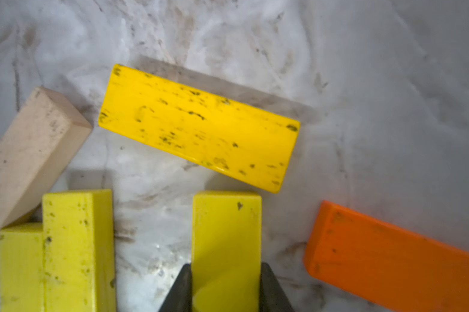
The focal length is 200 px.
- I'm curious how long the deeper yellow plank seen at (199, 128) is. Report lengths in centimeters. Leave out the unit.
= 8.9
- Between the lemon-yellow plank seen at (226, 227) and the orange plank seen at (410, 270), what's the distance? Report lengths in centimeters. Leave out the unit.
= 7.1
